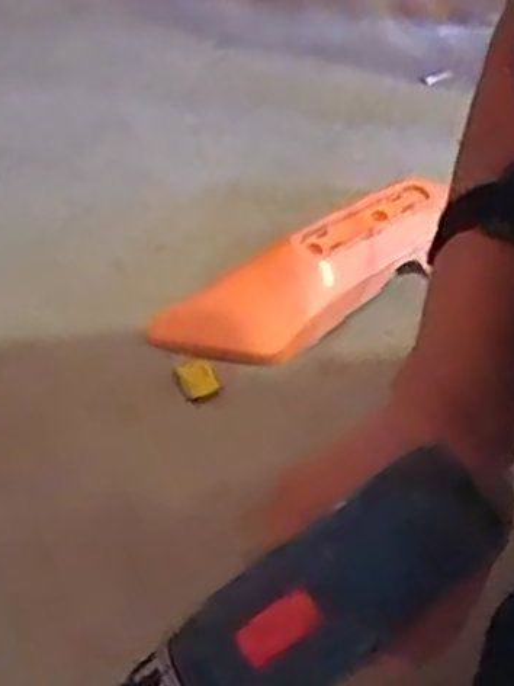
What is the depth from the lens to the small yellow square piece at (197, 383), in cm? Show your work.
Edge pixels: (187, 358), (205, 400)
Real span across the line of sight ≈ 3.5 cm
Apparent span = √((205 - 187)² + (400 - 358)²) = 46 px
Focal length ≈ 950 px
Distance from the camera = focal length × real span / apparent span = 950 × 3.5 / 46 = 72.3 cm
